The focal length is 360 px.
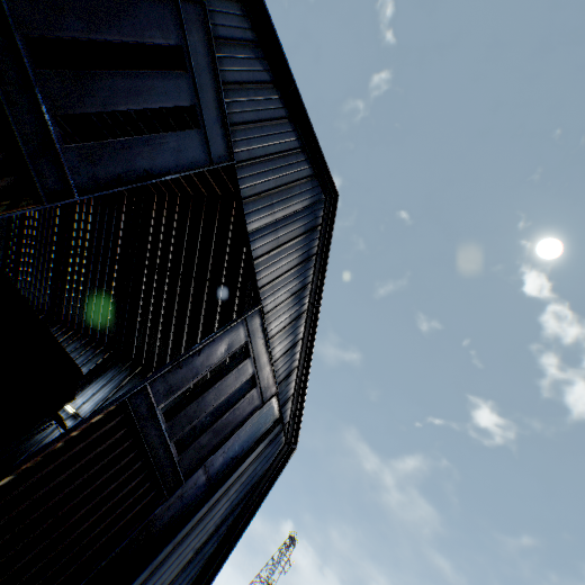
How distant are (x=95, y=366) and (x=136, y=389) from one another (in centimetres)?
2003

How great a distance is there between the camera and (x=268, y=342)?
15.7 metres

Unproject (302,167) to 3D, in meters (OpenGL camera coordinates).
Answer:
(0.42, 5.54, -15.80)

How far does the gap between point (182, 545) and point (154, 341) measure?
1512 centimetres

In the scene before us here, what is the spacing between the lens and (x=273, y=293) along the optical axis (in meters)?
15.7

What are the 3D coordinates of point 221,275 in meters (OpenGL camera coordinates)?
(-4.49, 1.08, -22.62)

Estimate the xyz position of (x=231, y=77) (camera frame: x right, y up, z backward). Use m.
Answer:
(-2.07, 7.25, -11.97)

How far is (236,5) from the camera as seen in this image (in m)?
11.6

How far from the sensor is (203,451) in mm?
13700

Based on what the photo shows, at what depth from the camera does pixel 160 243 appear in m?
26.5

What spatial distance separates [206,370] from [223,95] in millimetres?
9414

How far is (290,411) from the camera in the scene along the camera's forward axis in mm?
18324

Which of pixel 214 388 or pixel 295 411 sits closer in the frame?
pixel 214 388

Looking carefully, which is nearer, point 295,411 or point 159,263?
point 295,411

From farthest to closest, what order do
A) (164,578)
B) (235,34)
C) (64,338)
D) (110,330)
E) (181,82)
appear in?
(64,338) → (110,330) → (164,578) → (235,34) → (181,82)

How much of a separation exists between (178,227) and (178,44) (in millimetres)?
16231

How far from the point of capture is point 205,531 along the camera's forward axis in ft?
48.6

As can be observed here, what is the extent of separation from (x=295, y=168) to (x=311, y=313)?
7120 millimetres

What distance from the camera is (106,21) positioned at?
28.2 ft

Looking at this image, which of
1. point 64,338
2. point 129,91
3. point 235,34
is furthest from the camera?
point 64,338

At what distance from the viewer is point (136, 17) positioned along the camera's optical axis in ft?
29.9

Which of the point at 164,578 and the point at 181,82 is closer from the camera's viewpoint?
the point at 181,82

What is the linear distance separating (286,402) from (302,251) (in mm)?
7465
